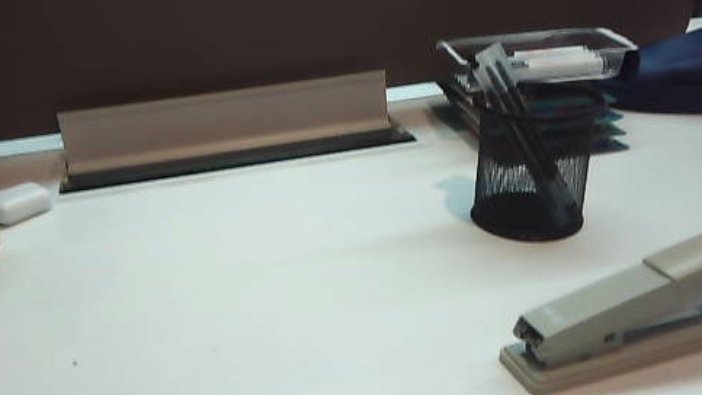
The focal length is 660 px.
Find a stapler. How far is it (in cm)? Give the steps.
Pixel: (656, 312)
Endpoints: (608, 278), (641, 366)
Size in the image = √((641 − 608)² + (366 − 278)²) = 94 px
Physical size ≈ 5.0 cm
Depth = focal length × physical size ÷ size in the image = 660 × 5.0 ÷ 94 = 35.1 cm
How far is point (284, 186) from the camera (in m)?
0.621
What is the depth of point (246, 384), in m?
0.379
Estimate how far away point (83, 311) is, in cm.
45.9
